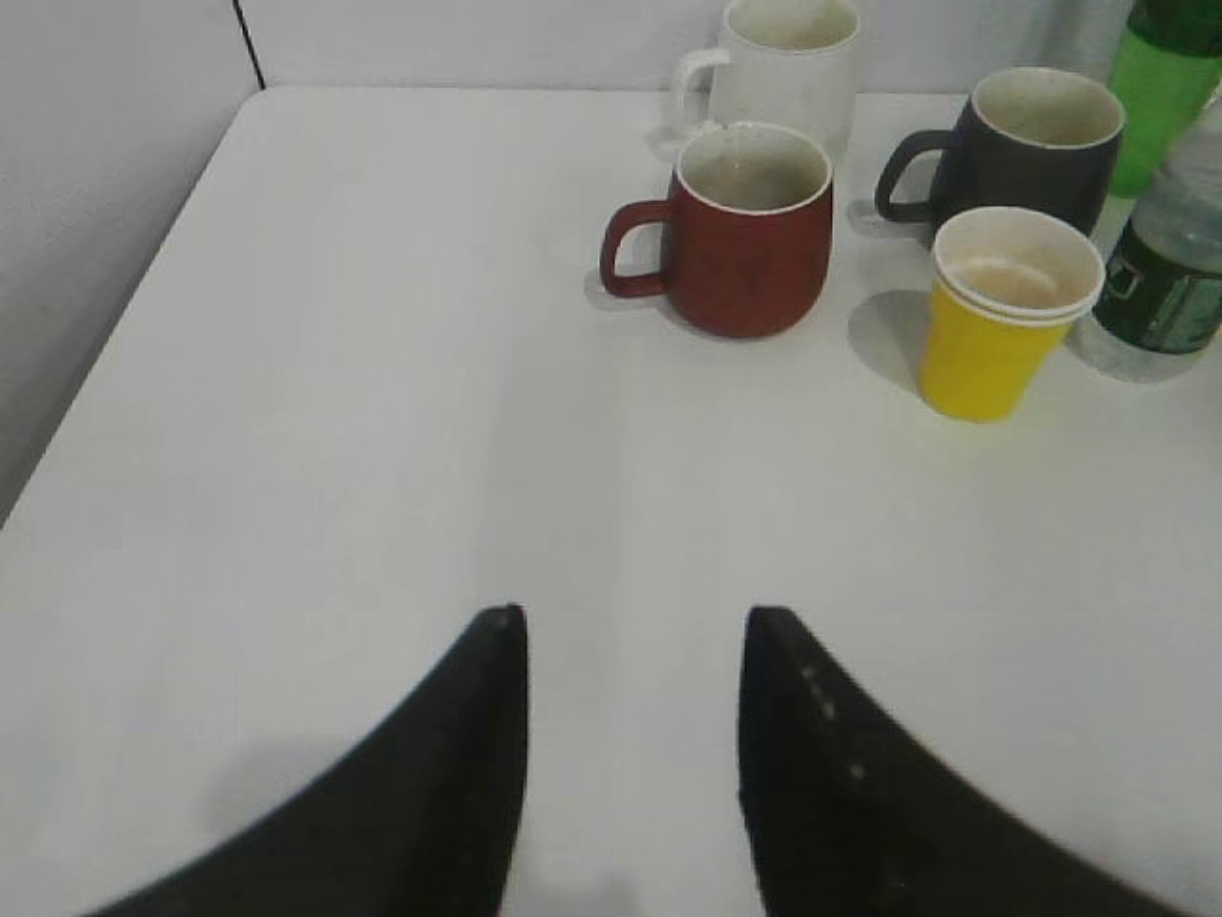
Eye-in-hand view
Prompt: What's the end-to-end length of the yellow paper cup near 1003,316? A rough figure will do. Tell me briefly.
Response: I'd put the yellow paper cup near 1003,316 at 10 centimetres.

Prompt: Compute the depth of the white tabletop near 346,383 in camera coordinates. A rough figure will do. Tell me briefly.
Response: About 48 centimetres.

Prompt: what is distance between the red cup near 736,230 and the white tabletop
A rough figure will do. Tell me briefly.
Response: Somewhere around 21 centimetres.

